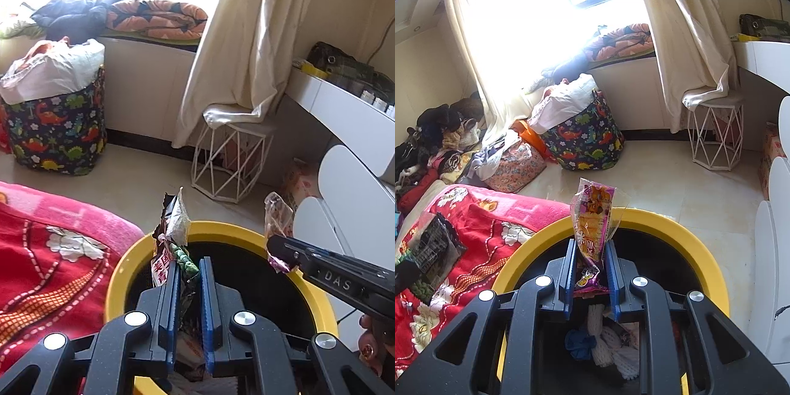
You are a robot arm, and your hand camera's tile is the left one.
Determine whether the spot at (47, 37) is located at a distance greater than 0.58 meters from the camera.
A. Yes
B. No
A
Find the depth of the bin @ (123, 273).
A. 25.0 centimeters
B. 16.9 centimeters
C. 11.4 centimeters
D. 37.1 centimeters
A
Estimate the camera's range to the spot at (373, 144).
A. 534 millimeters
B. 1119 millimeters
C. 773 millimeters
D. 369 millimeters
A
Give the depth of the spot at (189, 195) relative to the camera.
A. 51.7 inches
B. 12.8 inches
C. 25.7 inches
A
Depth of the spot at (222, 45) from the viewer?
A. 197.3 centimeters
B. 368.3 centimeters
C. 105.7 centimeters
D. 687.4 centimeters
C
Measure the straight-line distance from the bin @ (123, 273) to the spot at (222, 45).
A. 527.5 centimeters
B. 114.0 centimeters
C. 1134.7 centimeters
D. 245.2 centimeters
B
